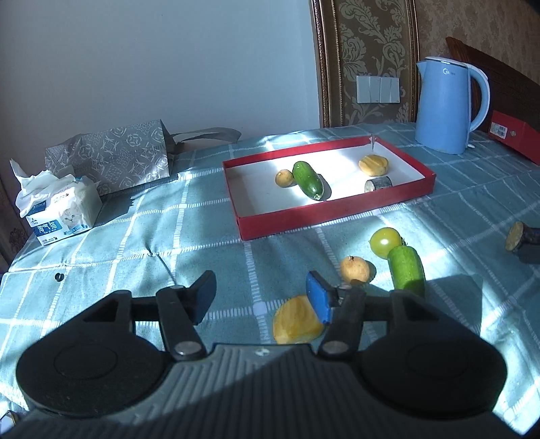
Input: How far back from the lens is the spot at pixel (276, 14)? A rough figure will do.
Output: 57 cm
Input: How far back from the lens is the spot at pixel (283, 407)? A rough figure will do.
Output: 4 cm
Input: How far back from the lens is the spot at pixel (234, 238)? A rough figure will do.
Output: 31 cm
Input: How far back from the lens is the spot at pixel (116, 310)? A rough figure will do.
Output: 8 cm
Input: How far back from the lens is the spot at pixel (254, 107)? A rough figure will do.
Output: 73 cm
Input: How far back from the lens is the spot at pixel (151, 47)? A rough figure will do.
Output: 57 cm
